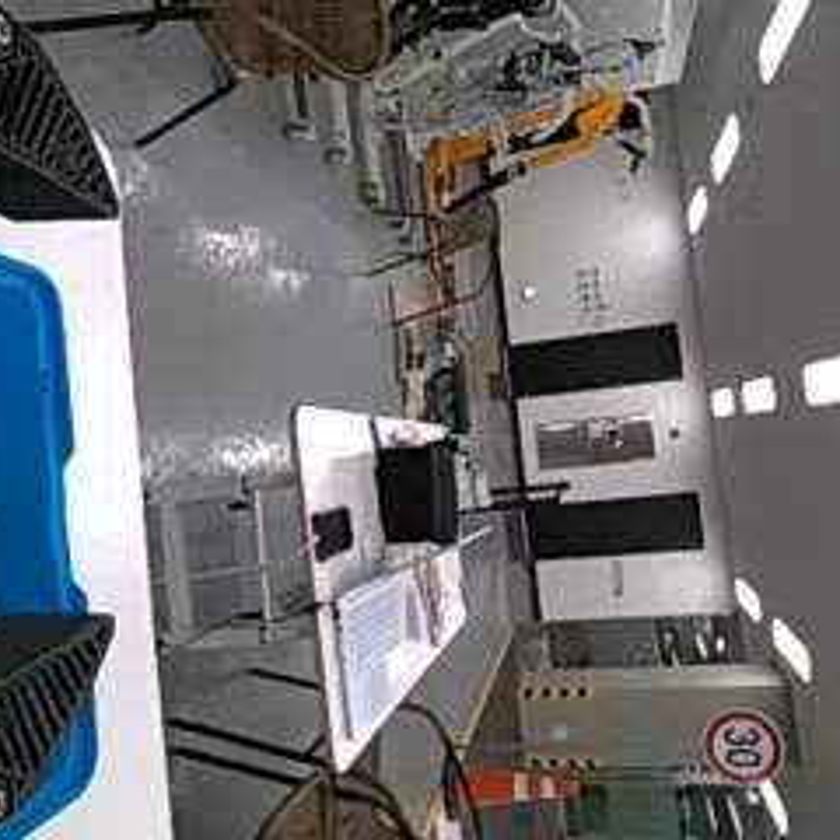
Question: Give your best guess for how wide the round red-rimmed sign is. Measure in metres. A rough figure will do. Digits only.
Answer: 0.5

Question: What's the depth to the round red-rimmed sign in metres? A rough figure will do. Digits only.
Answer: 4.4

